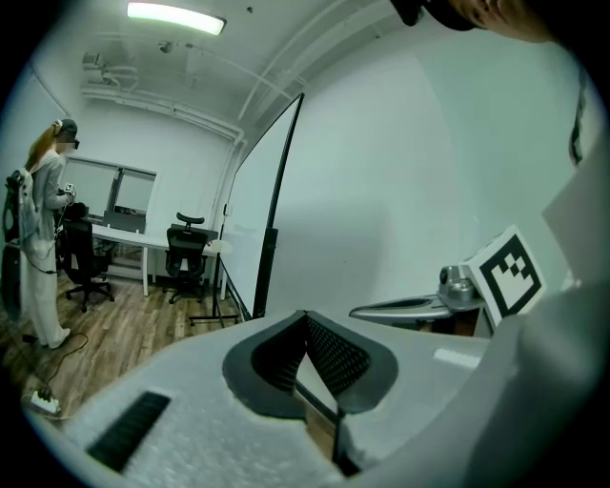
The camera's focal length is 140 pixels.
The actual distance between the spot at pixel (x=233, y=213) and the spot at pixel (x=184, y=166) is close to 213 cm.
From the camera's viewpoint, the closer of the spot at pixel (x=233, y=213) and the spot at pixel (x=417, y=278) is the spot at pixel (x=417, y=278).
From where the picture was taken, the spot at pixel (x=239, y=258) is about 63 cm away.
